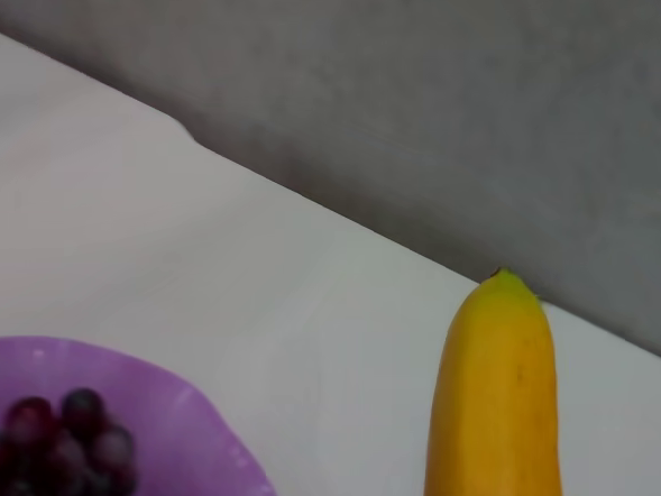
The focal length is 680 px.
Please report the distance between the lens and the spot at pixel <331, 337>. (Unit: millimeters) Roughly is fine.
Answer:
495 mm
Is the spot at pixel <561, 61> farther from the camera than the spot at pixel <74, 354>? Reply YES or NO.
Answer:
YES
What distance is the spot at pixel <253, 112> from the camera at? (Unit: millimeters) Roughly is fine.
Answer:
692 mm
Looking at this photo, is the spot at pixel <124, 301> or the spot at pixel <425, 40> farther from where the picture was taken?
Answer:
The spot at pixel <425, 40>
